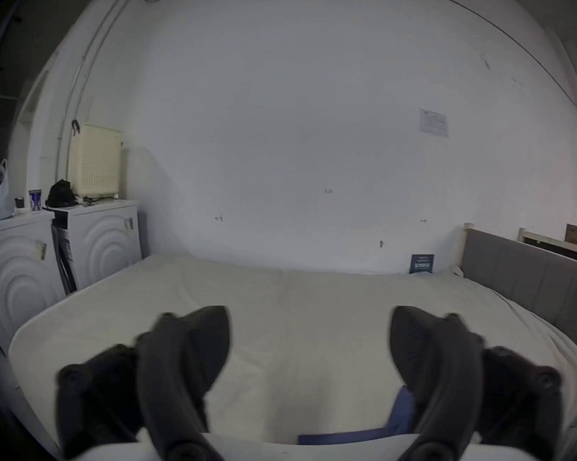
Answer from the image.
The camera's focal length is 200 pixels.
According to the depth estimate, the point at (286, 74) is 0.967 metres from the camera.
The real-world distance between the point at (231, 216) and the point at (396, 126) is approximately 1.137 metres.
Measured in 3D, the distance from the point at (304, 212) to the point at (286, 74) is 0.866 metres.
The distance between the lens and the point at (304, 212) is 1.115 metres.
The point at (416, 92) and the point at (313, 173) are 0.884 metres apart.
